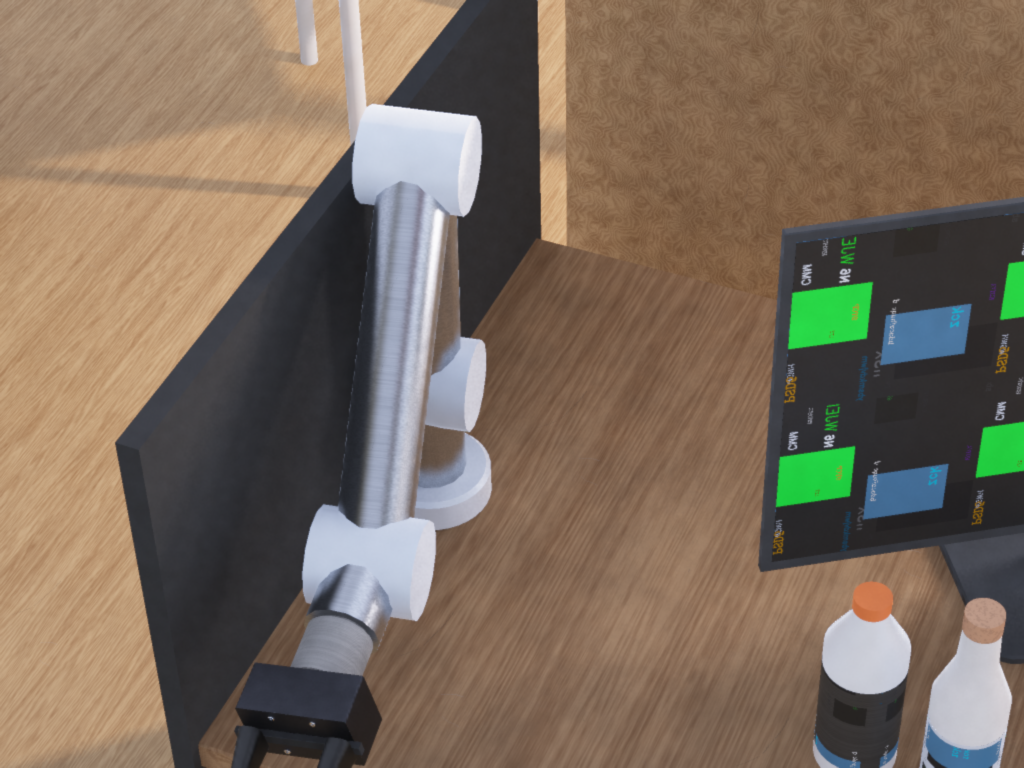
Prompt: How much larger is the depth of the surface at (647, 144) than that of the surface at (985, 729) (meters)? Answer in JSON.
Response: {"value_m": 0.68}

Prompt: How much larger is the depth of the surface at (492, 206) than that of the surface at (947, 753) (meters)? Answer in JSON.
Response: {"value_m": 0.48}

Prompt: Camera distance of the bottle @ (970, 696) (meters)? Answer in JSON.
Response: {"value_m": 1.78}

Prompt: How far from the camera would you say the surface at (837, 716) is (meters)? Answer in JSON.
Response: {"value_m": 1.88}

Prompt: Could you estimate how far the surface at (286, 677) is from the camera (meters)? Answer in JSON.
Response: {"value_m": 1.80}

Prompt: distance from the bottle @ (970, 696) to the surface at (286, 677) (meters)? Answer in JSON.
Response: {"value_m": 0.51}

Prompt: What is the depth value of the surface at (476, 401) (meters)? Answer in JSON.
Response: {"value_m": 2.09}

